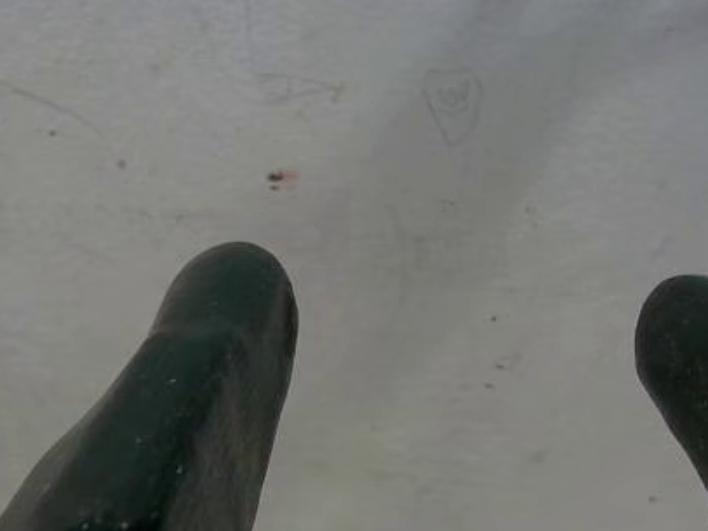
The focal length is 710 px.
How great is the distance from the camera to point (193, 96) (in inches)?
15.86

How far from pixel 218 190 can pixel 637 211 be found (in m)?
0.245

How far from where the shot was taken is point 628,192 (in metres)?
0.380

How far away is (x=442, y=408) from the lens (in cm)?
49.6

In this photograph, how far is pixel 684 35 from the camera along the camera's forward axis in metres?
0.328

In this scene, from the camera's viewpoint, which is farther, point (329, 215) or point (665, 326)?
point (329, 215)

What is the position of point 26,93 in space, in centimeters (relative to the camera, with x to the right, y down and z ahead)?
(-18.4, -9.8, 42.4)

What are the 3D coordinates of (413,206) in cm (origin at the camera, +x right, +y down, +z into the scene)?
(3.5, -3.4, 41.4)

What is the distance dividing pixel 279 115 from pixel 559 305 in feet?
0.663

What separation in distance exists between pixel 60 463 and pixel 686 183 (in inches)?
14.74

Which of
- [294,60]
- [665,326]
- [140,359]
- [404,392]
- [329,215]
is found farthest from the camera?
[404,392]

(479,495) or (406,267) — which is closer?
(406,267)

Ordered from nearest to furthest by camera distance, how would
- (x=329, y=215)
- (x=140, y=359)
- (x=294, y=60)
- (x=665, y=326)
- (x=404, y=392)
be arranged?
(x=140, y=359) < (x=665, y=326) < (x=294, y=60) < (x=329, y=215) < (x=404, y=392)

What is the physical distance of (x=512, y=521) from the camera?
546 mm

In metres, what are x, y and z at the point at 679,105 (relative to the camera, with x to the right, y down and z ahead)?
(0.167, -0.082, 0.347)

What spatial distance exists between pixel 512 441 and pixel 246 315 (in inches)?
17.72

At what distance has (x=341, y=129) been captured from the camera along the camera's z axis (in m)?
0.396

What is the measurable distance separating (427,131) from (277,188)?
0.097m

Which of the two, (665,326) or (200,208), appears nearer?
(665,326)

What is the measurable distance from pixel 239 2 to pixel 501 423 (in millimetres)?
320

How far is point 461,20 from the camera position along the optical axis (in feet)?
1.139

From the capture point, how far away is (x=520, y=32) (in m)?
0.344

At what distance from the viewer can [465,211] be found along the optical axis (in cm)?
40.9
